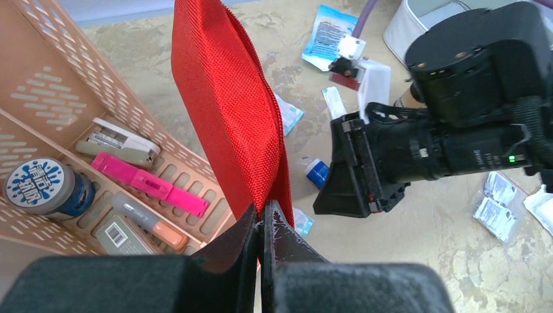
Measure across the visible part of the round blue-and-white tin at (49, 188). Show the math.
True span ≈ 6.3 cm
Edge pixels: (41, 215), (58, 161)
Span in pixels = √((58 − 41)² + (215 − 161)²) = 57 px
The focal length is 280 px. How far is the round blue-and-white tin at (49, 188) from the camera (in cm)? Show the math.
Depth = focal length × true span ÷ span in pixels = 280 × 6.3 ÷ 57 = 30.9 cm
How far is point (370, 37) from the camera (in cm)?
56.8
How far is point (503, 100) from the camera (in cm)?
17.5
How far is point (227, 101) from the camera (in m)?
0.13
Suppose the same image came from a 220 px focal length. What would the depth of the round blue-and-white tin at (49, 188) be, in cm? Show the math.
Depth = focal length × true span ÷ span in pixels = 220 × 6.3 ÷ 57 = 24.3 cm
